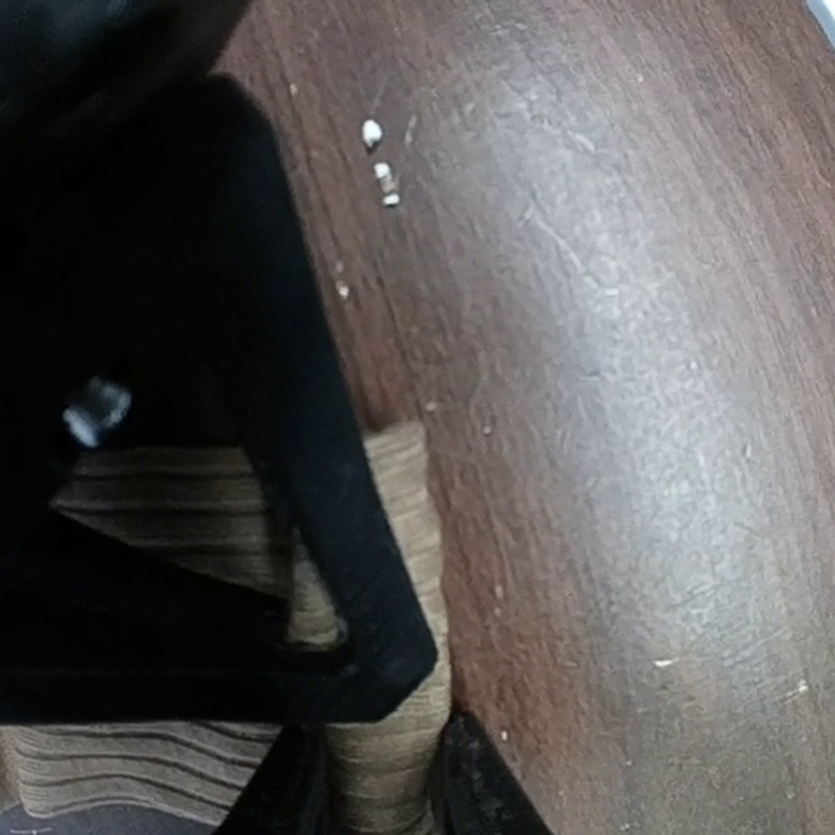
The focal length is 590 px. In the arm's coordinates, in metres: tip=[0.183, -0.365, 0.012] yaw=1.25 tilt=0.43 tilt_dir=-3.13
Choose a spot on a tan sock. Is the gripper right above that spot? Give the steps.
Tan sock: at (187, 505)
Going straight down, the gripper lands at: (384, 738)
Gap right in the image ≈ -0.036 m
Gap up in the image ≈ 0.041 m
Image right, in the arm's axes = (cos(yaw), sin(yaw)) = (cos(1.25), sin(1.25)) = (0.315, 0.949)
Image up, in the arm's axes = (-sin(yaw), cos(yaw)) = (-0.949, 0.315)
Move = gap right * image right + gap up * image up = -0.036 * (0.315, 0.949) + 0.041 * (-0.949, 0.315) = (-0.050, -0.021) m
New position = tip + move = (0.183, -0.365) + (-0.050, -0.021) = (0.133, -0.386) m
Distance to move = sqrt((-0.050)^2 + (-0.021)^2) = 0.054 m
Lined up (within 0.02 m)? 0.054 >= 0.02, so no
